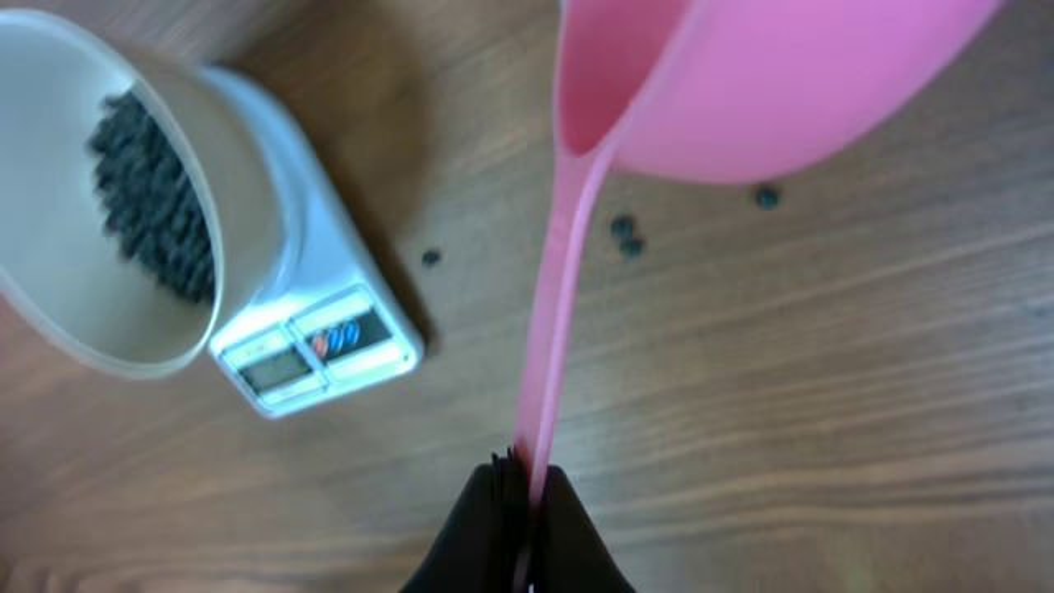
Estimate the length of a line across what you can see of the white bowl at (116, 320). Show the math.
True size ≈ 16.3 cm
Opposite edges: (141, 51), (141, 376)
Size in pixels = 376 - 51 = 325 px
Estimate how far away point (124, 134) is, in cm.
28.5
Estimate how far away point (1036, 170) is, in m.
0.216
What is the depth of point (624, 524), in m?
0.349
